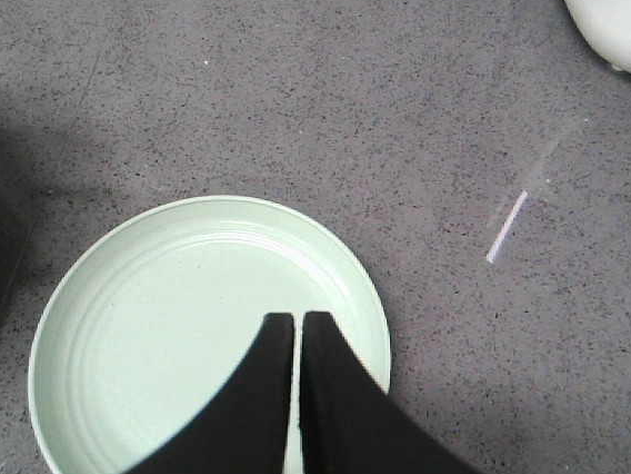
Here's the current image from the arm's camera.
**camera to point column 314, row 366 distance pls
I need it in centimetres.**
about 9.4 cm

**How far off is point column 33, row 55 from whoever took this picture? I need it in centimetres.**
about 46.5 cm

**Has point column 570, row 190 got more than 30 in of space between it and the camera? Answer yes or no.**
no

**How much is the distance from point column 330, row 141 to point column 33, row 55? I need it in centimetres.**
about 26.8 cm

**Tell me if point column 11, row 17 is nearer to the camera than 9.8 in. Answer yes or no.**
no

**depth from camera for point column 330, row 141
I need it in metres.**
about 0.431 m

